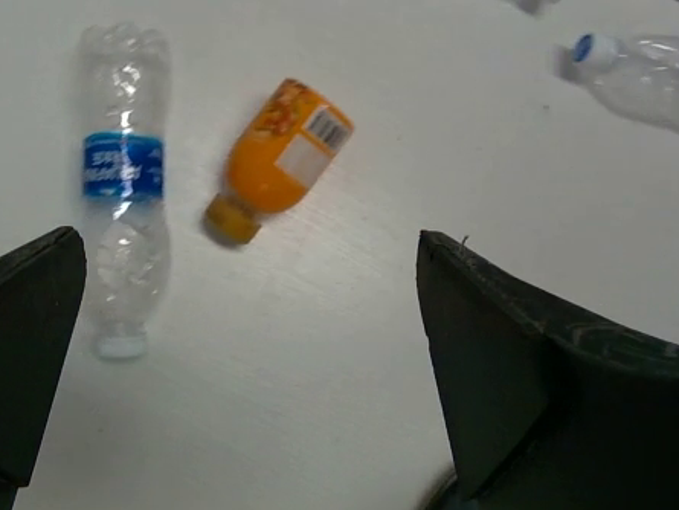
Could the gripper sweep through the whole right half of the photo and hit the bottle at x=125, y=60?
1) yes 2) no
Answer: 2
Would the bottle at x=125, y=60 be in the half of this photo touching the neighbouring image if the neighbour went on the left?
1) yes 2) no
Answer: 1
